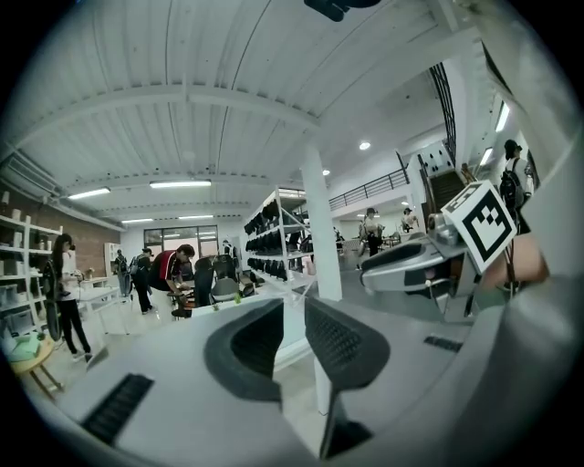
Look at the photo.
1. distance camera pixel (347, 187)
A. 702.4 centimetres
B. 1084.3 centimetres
A
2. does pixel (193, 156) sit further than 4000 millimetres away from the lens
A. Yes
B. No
B
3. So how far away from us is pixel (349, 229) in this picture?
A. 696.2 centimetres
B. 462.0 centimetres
A
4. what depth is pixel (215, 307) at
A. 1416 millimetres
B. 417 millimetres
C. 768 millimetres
C
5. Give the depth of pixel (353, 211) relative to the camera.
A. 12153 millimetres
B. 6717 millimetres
B
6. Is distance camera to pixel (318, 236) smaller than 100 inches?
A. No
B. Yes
B
